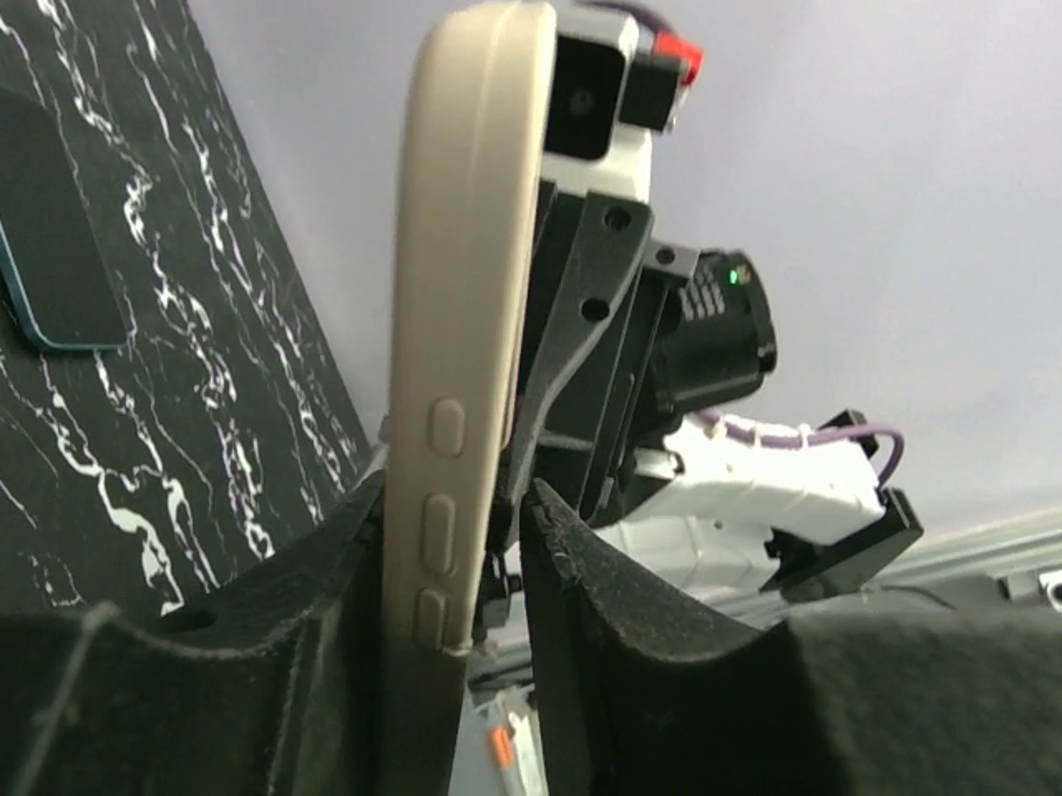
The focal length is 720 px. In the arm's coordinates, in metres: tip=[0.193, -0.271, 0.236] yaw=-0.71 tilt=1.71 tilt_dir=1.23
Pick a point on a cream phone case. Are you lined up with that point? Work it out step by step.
Cream phone case: pixel (460, 332)
Going straight down, the gripper lands: left of the image
Offset right in the image ≈ -0.051 m (measured in the arm's xy plane; from this camera angle, the point appears right of the landing spot)
Offset up in the image ≈ -0.050 m
Image right, in the arm's axes = (cos(yaw), sin(yaw)) = (cos(-0.71), sin(-0.71)) = (0.758, -0.652)
Image up, in the arm's axes = (-sin(yaw), cos(yaw)) = (0.652, 0.758)
Move = offset right × image right + offset up × image up = -0.051 × (0.758, -0.652) + (-0.050) × (0.652, 0.758) = (-0.071, -0.005) m
Goal = tip + move = (0.193, -0.271) + (-0.071, -0.005) = (0.122, -0.276) m
Distance to move = √((-0.071)² + (-0.005)²) = 0.071 m
Lined up (within 0.02 m)? 0.071 ≥ 0.02, so no
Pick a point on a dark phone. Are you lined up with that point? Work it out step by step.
Dark phone: pixel (29, 206)
Going straight down, the gripper lands: left of the image
Offset right in the image ≈ -0.086 m (measured in the arm's xy plane; from this camera angle, the point appears right of the landing spot)
Offset up in the image ≈ 0.244 m
Image right, in the arm's axes = (cos(yaw), sin(yaw)) = (cos(-0.71), sin(-0.71)) = (0.758, -0.652)
Image up, in the arm's axes = (-sin(yaw), cos(yaw)) = (0.652, 0.758)
Move = offset right × image right + offset up × image up = -0.086 × (0.758, -0.652) + 0.244 × (0.652, 0.758) = (0.094, 0.241) m
Goal = tip + move = (0.193, -0.271) + (0.094, 0.241) = (0.287, -0.030) m
Distance to move = √(0.094² + 0.241²) = 0.259 m
Lined up (within 0.02 m)? 0.259 ≥ 0.02, so no
